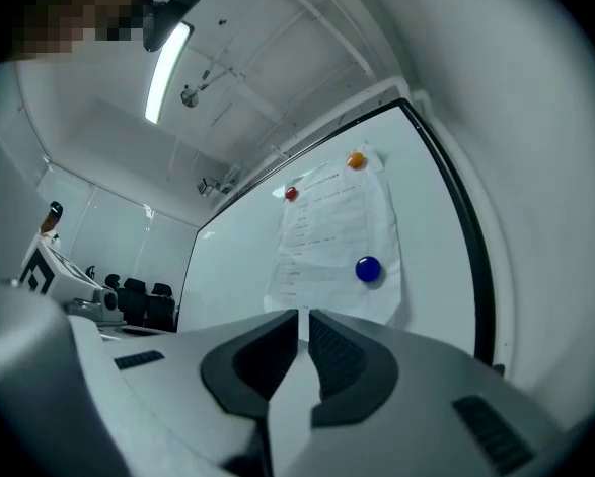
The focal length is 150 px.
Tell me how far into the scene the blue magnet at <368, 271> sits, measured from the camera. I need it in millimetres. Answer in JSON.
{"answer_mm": 155}
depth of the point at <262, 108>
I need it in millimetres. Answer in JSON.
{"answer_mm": 1666}
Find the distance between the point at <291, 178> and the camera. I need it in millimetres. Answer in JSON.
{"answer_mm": 347}
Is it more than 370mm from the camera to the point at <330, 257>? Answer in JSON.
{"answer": false}
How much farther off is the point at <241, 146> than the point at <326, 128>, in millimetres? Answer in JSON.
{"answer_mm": 1075}
